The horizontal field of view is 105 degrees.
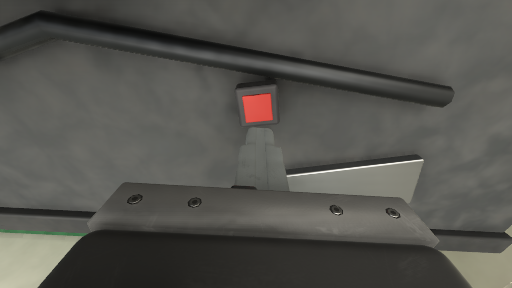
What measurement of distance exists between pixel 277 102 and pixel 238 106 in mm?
41

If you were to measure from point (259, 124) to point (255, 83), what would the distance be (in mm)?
44

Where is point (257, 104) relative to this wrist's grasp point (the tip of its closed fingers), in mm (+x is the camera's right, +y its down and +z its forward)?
(-1, -36, 40)

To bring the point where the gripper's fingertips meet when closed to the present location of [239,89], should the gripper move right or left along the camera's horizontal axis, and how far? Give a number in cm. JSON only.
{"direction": "left", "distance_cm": 2.0}

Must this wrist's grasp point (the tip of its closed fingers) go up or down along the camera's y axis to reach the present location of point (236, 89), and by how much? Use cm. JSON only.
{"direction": "up", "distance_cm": 5.1}

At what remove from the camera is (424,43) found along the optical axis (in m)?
0.20

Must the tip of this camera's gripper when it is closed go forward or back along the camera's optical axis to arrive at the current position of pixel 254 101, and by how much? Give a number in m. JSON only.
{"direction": "forward", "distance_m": 0.038}

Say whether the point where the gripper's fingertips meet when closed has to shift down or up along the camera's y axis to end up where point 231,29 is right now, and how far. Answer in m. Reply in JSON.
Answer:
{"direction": "up", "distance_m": 0.109}

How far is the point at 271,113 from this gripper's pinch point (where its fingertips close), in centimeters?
5.4

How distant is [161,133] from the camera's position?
0.25 meters

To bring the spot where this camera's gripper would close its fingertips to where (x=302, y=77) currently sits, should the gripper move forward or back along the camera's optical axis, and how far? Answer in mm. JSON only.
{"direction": "forward", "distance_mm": 33}

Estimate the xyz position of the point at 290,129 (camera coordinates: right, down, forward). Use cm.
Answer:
(4.4, -1.8, 25.0)

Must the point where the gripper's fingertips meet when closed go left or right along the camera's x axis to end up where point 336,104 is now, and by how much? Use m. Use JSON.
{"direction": "right", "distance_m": 0.092}

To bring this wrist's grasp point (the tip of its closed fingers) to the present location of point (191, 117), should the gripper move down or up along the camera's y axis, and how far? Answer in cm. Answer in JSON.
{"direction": "up", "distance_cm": 2.8}

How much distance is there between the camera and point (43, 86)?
226mm

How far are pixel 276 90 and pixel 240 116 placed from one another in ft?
0.15

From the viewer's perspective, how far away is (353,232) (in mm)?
63

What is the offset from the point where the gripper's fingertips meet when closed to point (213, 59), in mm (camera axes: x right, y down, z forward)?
(-43, -76, 24)

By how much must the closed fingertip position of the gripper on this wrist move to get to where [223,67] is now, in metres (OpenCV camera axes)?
(-0.035, -0.071, 0.031)

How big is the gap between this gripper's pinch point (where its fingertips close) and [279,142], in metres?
0.10
